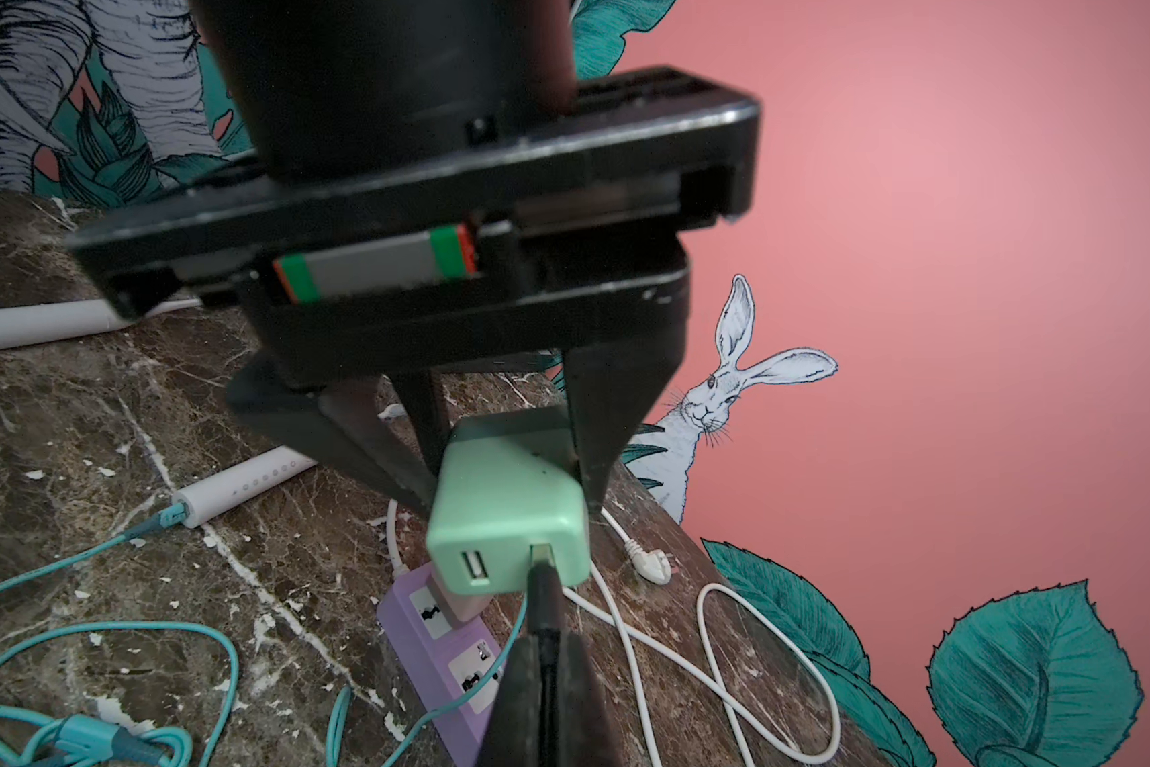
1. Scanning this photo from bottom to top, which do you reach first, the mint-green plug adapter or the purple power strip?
the purple power strip
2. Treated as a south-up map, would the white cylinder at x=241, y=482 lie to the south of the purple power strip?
yes
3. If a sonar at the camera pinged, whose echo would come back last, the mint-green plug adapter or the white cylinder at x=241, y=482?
the white cylinder
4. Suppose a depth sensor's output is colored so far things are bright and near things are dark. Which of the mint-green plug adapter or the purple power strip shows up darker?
the mint-green plug adapter
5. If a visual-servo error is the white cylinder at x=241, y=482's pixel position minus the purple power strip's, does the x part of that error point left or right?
left
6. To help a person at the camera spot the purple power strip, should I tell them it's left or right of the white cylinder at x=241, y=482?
right
